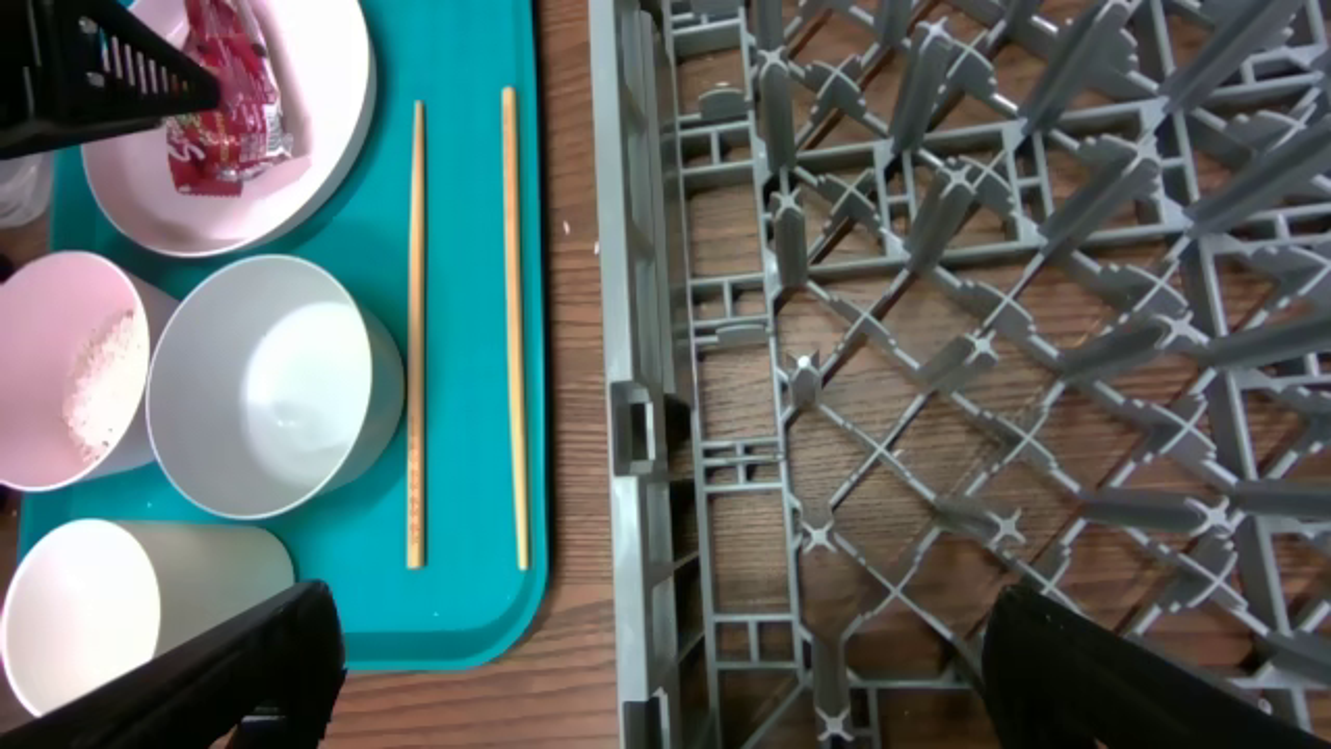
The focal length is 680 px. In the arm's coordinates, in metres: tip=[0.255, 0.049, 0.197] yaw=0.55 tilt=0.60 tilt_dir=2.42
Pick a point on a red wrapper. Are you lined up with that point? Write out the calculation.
Red wrapper: pixel (229, 142)
Spot straight below the gripper: (751, 518)
Error right in the image ≈ -0.263 m
Error up in the image ≈ 0.183 m
Image right, in the arm's axes = (cos(yaw), sin(yaw)) = (cos(0.55), sin(0.55)) = (0.853, 0.523)
Image up, in the arm's axes = (-sin(yaw), cos(yaw)) = (-0.523, 0.853)
Move = error right × image right + error up × image up = -0.263 × (0.853, 0.523) + 0.183 × (-0.523, 0.853) = (-0.320, 0.019) m
Target = tip + move = (0.255, 0.049) + (-0.320, 0.019) = (-0.065, 0.068) m
Length of the move = √((-0.320)² + 0.019²) = 0.321 m
Lined up (within 0.02 m)? 0.321 ≥ 0.02, so no
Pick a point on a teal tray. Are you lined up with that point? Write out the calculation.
Teal tray: pixel (437, 616)
Spot straight below the gripper: (751, 518)
Error right in the image ≈ -0.148 m
Error up in the image ≈ -0.050 m
Image right, in the arm's axes = (cos(yaw), sin(yaw)) = (cos(0.55), sin(0.55)) = (0.853, 0.523)
Image up, in the arm's axes = (-sin(yaw), cos(yaw)) = (-0.523, 0.853)
Move = error right × image right + error up × image up = -0.148 × (0.853, 0.523) + (-0.050) × (-0.523, 0.853) = (-0.100, -0.120) m
Target = tip + move = (0.255, 0.049) + (-0.100, -0.120) = (0.155, -0.071) m
Length of the move = √((-0.100)² + (-0.120)²) = 0.156 m
Lined up (within 0.02 m)? 0.156 ≥ 0.02, so no
